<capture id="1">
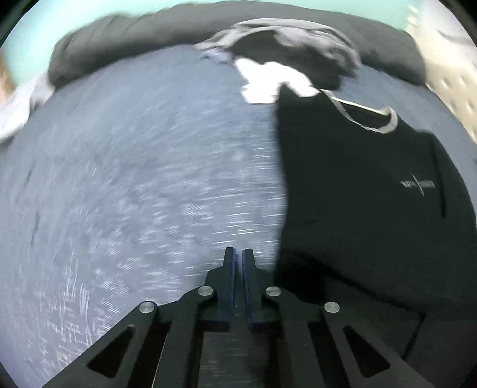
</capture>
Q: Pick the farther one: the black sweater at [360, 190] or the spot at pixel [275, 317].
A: the black sweater at [360, 190]
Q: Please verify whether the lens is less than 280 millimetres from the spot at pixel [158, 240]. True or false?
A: true
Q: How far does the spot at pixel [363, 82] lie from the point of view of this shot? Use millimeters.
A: 419 millimetres
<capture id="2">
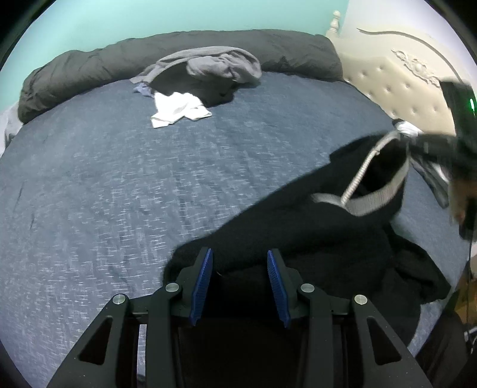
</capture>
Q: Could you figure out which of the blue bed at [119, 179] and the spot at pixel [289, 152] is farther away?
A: the spot at pixel [289, 152]
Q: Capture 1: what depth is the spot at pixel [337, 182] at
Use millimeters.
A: 166 millimetres
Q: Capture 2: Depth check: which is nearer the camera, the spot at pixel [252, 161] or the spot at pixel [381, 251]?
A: the spot at pixel [381, 251]
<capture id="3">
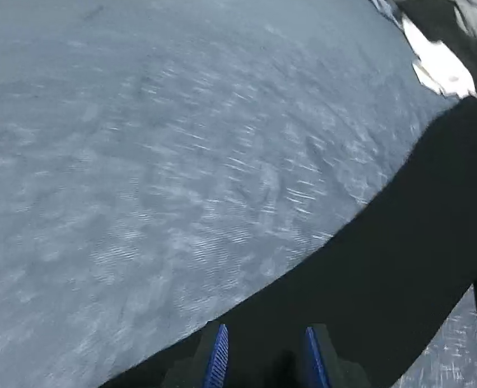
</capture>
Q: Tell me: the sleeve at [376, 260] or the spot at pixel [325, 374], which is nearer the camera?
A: the spot at pixel [325, 374]
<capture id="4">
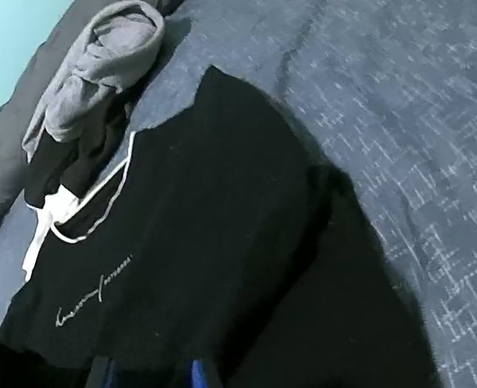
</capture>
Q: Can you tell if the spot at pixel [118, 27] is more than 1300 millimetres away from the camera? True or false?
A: false
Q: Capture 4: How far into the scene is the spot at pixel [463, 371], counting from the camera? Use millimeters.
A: 114 millimetres
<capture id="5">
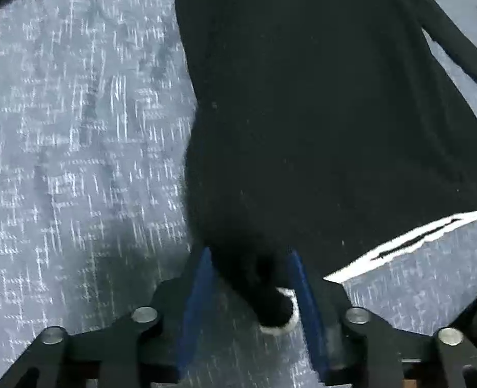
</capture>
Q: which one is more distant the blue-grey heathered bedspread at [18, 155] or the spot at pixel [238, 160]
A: the spot at pixel [238, 160]
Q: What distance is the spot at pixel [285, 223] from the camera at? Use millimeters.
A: 205 millimetres
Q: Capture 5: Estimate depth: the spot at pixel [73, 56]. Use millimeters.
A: 182 millimetres
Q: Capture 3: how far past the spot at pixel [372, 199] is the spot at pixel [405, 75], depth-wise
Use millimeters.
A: 145 millimetres
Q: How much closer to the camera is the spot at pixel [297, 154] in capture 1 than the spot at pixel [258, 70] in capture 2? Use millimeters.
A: 394 millimetres
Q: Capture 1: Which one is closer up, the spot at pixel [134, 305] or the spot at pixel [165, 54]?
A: the spot at pixel [134, 305]
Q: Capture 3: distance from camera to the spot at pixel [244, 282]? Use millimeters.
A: 186 millimetres
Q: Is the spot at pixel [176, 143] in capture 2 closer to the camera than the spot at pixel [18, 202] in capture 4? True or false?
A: true
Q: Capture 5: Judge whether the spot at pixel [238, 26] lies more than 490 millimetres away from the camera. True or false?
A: false
